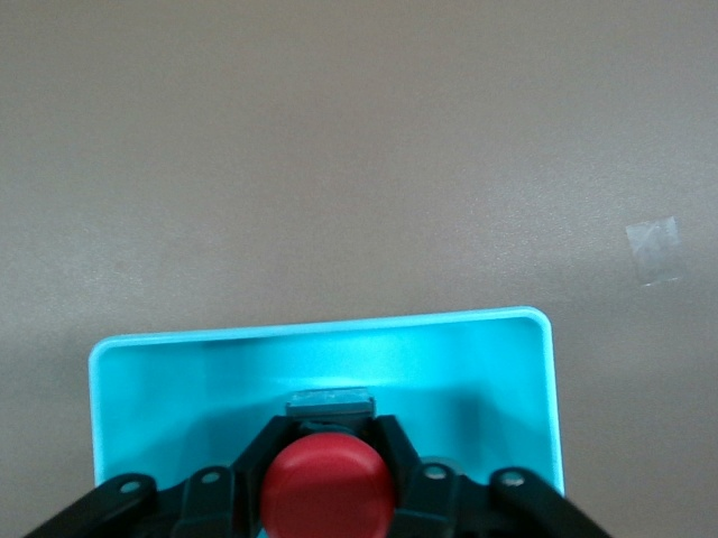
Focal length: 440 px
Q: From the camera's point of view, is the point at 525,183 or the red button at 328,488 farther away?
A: The point at 525,183.
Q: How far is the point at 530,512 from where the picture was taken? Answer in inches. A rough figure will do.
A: 4 in.
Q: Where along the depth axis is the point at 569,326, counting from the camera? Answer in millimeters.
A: 200 mm.
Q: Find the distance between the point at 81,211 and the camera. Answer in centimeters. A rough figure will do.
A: 20 cm.
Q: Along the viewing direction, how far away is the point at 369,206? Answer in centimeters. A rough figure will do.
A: 20 cm.
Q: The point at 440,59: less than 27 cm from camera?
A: Yes.
